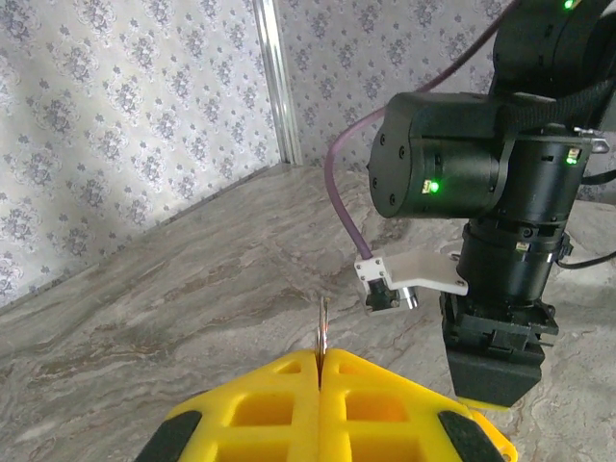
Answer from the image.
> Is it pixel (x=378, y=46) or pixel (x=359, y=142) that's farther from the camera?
Pixel (x=359, y=142) is further away.
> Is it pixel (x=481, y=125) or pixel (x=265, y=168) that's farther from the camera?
Pixel (x=265, y=168) is further away.
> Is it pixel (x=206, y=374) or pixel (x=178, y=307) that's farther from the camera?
Pixel (x=178, y=307) is further away.
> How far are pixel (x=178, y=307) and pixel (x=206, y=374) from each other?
I get 0.131 metres.
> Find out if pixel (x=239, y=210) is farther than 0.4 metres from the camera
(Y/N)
Y
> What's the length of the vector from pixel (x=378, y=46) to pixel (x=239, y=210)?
The distance is about 0.429 metres.
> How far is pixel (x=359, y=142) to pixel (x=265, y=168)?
Just about 0.242 metres.
